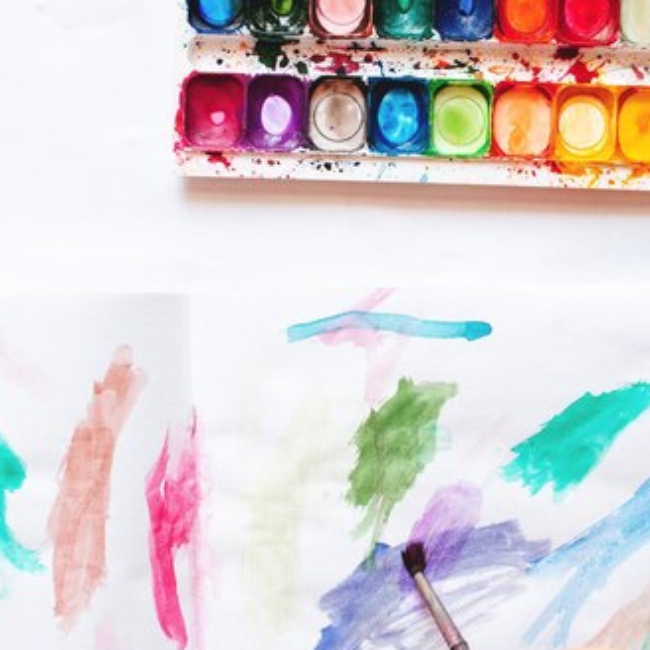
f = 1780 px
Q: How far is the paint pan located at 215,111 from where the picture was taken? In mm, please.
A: 557 millimeters from the camera.
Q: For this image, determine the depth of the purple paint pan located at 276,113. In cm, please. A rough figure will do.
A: Approximately 56 centimeters.
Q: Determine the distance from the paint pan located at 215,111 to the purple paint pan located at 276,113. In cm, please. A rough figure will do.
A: Just about 2 centimeters.
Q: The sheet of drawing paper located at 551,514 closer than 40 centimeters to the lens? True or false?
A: False
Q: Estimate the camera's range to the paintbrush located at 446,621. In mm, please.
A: It's about 548 millimeters away.
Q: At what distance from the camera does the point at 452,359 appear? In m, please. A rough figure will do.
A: About 0.57 meters.
